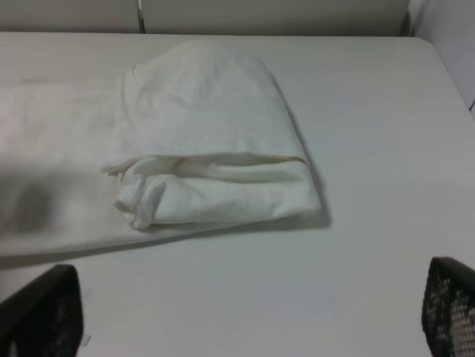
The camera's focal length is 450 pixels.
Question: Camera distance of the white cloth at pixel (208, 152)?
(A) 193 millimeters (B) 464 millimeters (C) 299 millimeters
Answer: (B)

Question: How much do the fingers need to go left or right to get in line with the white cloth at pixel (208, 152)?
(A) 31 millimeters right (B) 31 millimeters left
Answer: (B)

